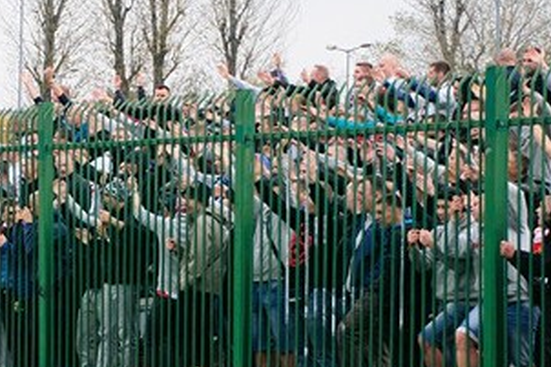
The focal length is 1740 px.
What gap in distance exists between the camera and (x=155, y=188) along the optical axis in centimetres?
1419

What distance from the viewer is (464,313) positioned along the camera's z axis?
11813mm

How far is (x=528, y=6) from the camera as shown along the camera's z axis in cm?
5787

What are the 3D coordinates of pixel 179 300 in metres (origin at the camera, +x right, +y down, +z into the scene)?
(-0.77, 0.94, 13.94)

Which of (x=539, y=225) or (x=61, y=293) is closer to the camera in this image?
(x=539, y=225)

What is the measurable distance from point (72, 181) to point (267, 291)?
2621mm

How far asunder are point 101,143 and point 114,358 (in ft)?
5.99

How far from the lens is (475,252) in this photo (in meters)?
11.8

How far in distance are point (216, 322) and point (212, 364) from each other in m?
0.35

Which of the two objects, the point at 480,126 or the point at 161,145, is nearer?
the point at 480,126

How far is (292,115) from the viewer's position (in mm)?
13115

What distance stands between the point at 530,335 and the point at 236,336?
282 cm

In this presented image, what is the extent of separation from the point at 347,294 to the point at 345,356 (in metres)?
0.46

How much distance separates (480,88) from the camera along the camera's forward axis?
38.6 ft

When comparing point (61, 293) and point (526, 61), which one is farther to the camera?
point (61, 293)

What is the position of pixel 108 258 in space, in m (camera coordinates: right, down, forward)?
(-1.40, 0.63, 14.57)

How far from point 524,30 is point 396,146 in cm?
4539

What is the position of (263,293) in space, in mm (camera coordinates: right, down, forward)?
(-90, 837, 13288)

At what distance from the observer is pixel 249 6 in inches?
2003

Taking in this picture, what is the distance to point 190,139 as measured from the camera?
13.9 metres

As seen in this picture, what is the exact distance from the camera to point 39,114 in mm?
15451
